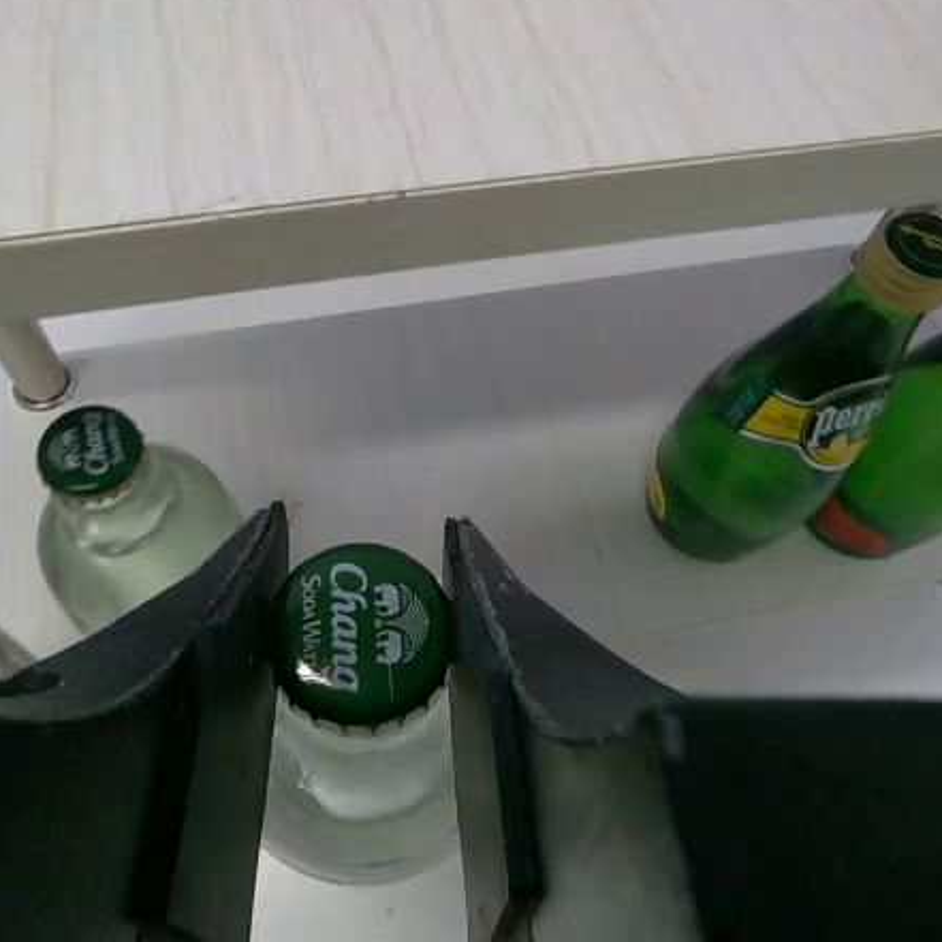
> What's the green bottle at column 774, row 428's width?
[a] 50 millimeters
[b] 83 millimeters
a
